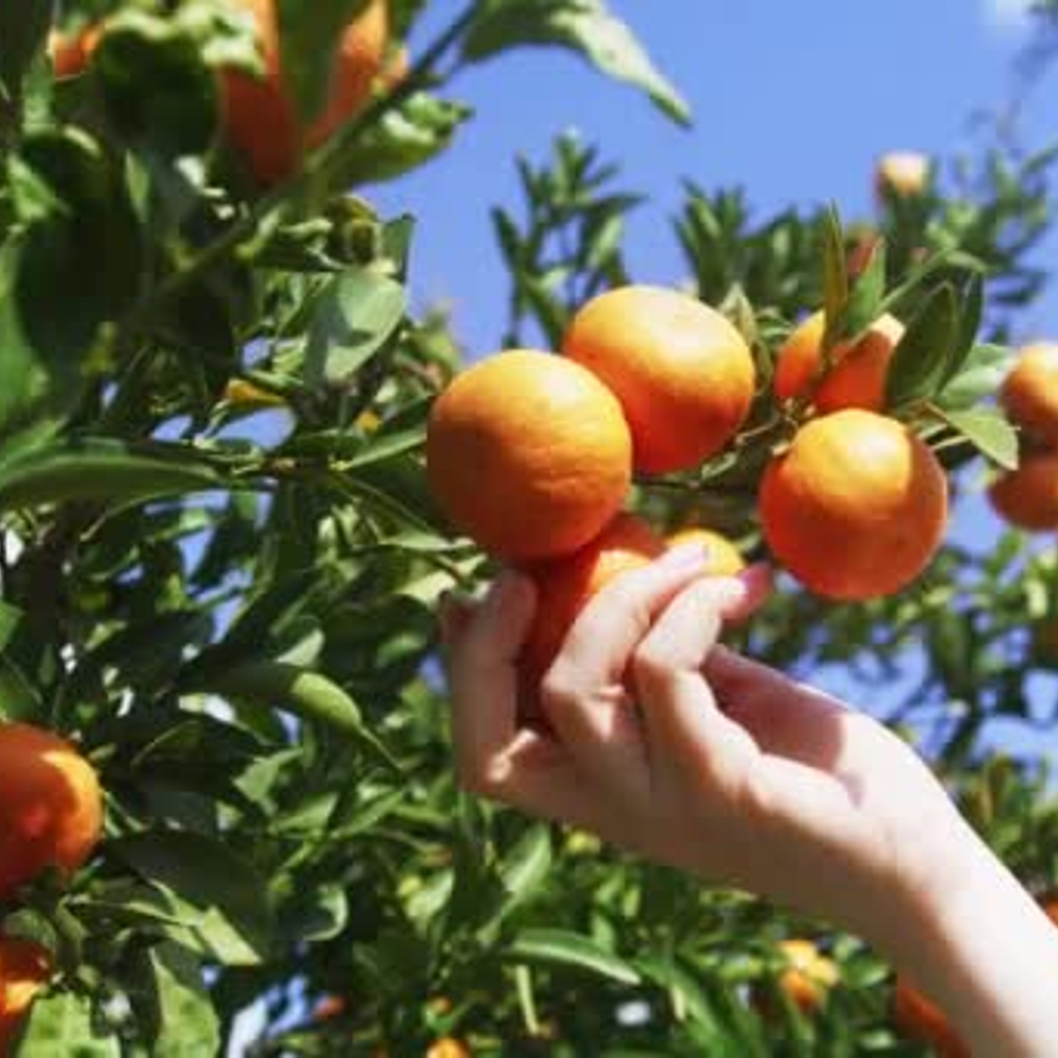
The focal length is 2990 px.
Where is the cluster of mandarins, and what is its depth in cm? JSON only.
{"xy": [669, 422], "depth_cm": 87.7}
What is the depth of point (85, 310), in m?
0.753
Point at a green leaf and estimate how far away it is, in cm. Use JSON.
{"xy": [91, 477], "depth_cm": 75.5}
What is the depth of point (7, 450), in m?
0.761
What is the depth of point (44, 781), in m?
0.924
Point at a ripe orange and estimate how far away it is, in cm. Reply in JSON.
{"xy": [527, 456], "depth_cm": 83.2}
